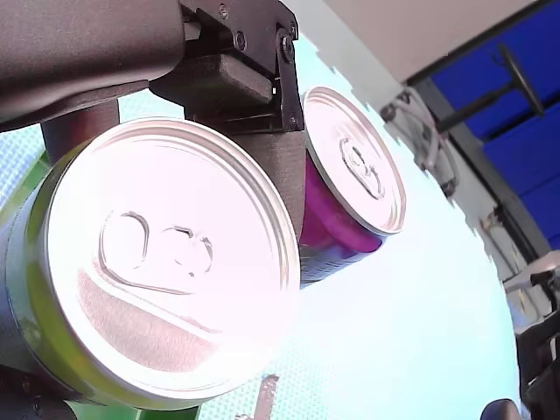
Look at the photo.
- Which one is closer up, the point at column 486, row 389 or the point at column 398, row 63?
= point at column 486, row 389
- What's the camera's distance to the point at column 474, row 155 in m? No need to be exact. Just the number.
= 2.71
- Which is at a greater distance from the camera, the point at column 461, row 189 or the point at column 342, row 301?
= point at column 461, row 189
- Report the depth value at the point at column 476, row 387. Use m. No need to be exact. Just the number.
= 0.54
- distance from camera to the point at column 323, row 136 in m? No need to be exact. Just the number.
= 0.18
